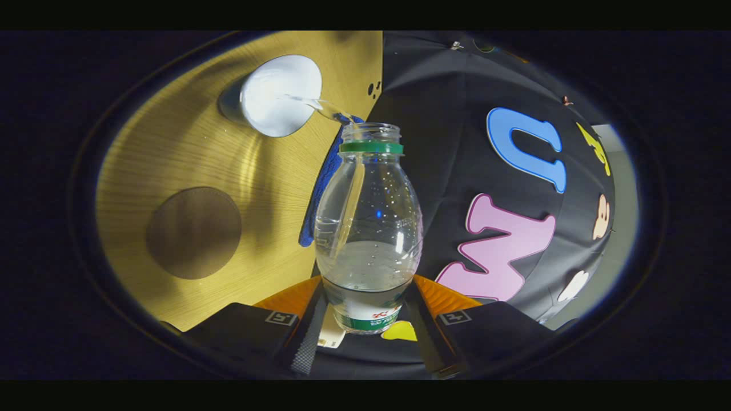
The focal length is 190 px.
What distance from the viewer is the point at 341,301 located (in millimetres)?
115

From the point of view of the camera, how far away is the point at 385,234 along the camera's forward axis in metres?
0.09

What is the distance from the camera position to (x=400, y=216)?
0.10 m

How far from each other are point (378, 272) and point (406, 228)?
32 mm

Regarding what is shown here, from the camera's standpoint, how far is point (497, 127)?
462mm

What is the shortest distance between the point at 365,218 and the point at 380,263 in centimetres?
2.9

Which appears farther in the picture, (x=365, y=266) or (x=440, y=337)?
(x=365, y=266)

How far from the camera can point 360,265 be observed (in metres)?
0.10

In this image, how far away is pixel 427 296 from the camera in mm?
105

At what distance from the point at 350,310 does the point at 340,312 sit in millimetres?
12

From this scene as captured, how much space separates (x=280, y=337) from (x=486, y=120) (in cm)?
78.9

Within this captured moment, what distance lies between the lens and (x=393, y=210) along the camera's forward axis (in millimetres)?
94

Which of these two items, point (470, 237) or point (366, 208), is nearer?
point (366, 208)

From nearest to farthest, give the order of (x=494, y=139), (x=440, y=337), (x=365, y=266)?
(x=440, y=337)
(x=365, y=266)
(x=494, y=139)

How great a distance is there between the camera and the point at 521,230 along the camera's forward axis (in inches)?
17.24

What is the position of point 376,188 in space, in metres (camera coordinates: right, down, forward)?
(0.007, -0.020, 0.092)

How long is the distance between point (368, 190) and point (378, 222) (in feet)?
0.06

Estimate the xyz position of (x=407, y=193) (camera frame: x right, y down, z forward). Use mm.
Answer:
(25, -18, 97)

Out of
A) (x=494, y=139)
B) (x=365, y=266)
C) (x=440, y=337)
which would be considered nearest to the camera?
(x=440, y=337)

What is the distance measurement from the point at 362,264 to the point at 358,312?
0.155ft

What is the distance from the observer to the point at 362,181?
9.2 cm

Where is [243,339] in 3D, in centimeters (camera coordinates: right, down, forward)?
(-5.0, 5.5, 5.1)

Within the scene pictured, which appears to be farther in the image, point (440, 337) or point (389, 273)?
point (389, 273)
